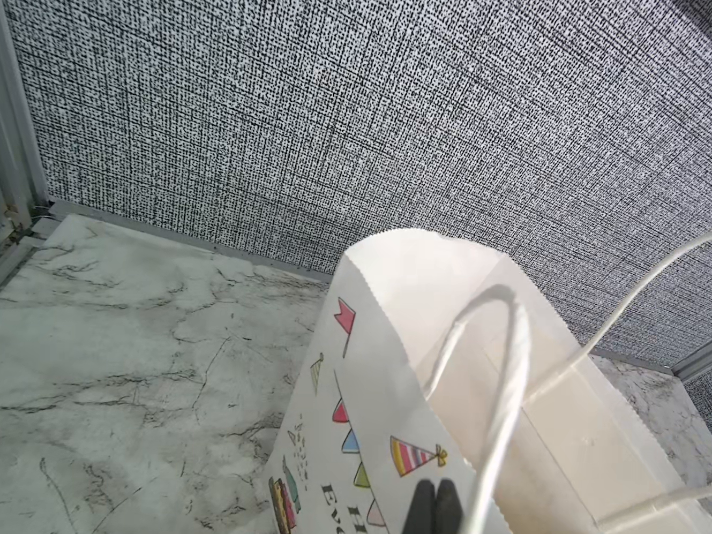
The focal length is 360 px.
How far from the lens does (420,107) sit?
1.313 ft

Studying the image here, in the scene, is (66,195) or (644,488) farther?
(66,195)

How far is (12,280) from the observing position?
0.388 metres

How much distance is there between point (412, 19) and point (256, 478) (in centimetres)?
42.2

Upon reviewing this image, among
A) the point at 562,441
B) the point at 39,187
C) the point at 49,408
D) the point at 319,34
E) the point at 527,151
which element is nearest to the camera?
the point at 562,441

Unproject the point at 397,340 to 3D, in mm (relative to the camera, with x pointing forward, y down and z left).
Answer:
(113, 22, -14)

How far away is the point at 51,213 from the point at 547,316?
1.655 feet

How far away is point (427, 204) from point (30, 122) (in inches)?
16.18

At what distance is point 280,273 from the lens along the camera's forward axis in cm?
49.6

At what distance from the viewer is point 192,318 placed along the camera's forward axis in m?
0.414

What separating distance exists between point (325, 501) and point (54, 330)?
320mm

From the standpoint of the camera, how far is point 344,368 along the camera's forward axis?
14.3 centimetres

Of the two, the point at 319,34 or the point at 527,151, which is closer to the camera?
the point at 319,34

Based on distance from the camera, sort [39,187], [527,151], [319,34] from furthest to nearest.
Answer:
[39,187] → [527,151] → [319,34]

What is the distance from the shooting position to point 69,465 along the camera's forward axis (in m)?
0.304

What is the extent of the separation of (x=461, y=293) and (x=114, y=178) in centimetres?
43.0

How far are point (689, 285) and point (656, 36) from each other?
44.2 centimetres

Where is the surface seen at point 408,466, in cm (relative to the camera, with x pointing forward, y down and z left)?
(10.3, 5.6, -1.6)

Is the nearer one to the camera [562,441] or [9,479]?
[562,441]

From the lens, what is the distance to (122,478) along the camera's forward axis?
1.003 feet

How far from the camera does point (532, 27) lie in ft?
1.132

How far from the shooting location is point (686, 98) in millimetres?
368

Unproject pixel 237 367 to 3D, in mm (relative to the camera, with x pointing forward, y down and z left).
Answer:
(393, 98, 117)
